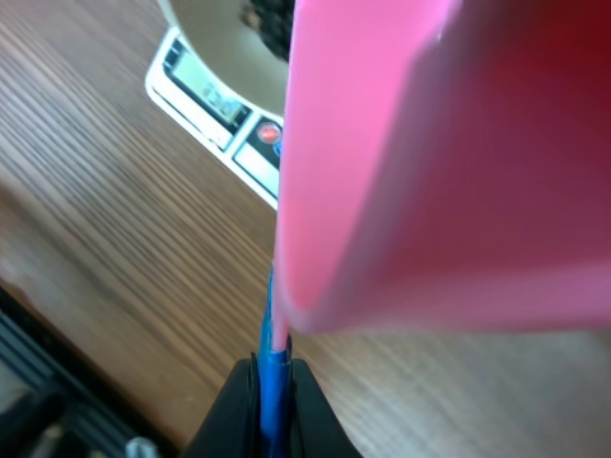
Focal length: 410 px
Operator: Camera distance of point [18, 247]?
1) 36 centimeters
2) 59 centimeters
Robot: 1
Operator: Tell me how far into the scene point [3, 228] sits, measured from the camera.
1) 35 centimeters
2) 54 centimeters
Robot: 1
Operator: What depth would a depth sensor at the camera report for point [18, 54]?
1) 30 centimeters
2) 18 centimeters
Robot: 1
